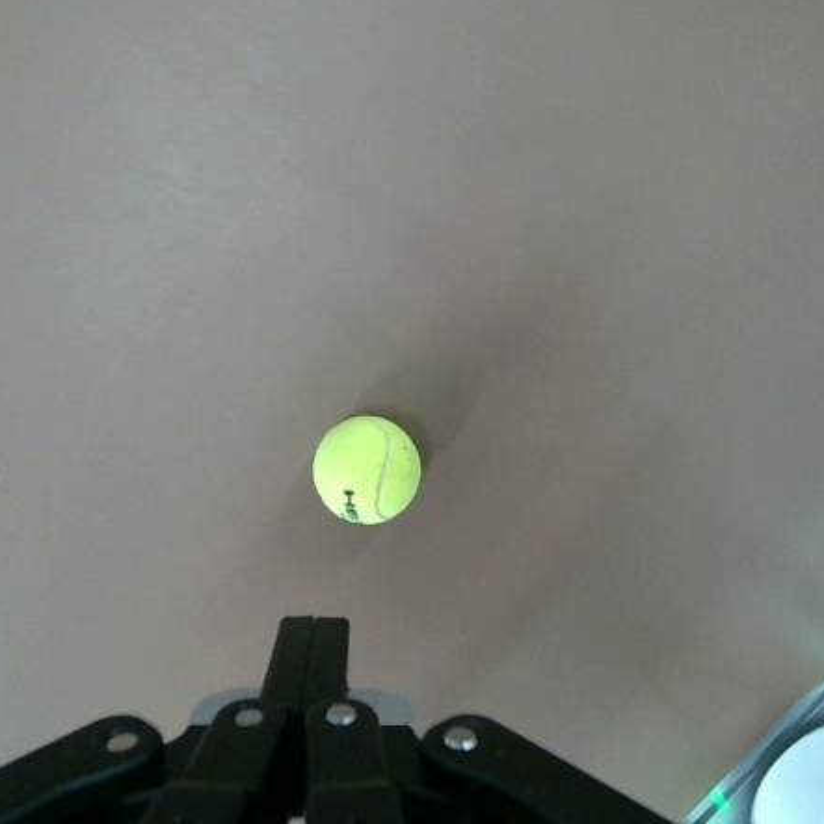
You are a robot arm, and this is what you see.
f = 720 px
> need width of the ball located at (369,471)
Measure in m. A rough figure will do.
0.07
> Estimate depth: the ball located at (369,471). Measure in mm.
425
